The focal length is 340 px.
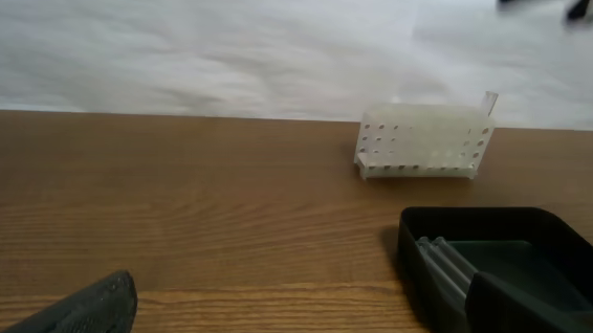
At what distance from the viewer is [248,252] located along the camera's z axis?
0.341 meters

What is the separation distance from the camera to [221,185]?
0.438 m

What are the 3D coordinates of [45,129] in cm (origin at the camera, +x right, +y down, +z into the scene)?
(-39.0, -5.8, 52.6)

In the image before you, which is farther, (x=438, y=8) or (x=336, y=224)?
(x=438, y=8)

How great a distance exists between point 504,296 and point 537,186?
0.532 m

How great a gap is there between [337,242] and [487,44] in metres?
0.490

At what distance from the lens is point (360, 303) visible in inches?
11.77

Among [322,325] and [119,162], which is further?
[119,162]

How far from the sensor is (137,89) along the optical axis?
0.585m

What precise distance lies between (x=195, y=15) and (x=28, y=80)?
300 mm

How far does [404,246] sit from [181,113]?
0.457m

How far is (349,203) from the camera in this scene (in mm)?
427

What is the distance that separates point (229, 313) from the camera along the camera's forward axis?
28.0cm

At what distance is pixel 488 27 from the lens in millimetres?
589

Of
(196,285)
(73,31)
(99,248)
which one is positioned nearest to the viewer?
(196,285)

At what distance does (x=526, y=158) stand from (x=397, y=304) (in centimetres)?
44.4

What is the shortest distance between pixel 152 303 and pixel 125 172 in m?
0.221

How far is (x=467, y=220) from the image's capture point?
1.196ft

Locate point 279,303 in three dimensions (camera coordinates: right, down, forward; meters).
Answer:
(-0.015, 0.118, 0.292)

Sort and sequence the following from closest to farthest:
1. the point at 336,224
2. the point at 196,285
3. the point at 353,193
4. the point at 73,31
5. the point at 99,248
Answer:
the point at 196,285 < the point at 99,248 < the point at 336,224 < the point at 353,193 < the point at 73,31

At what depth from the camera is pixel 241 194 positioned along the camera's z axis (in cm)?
42.5

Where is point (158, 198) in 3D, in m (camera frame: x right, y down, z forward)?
(-0.164, 0.038, 0.403)
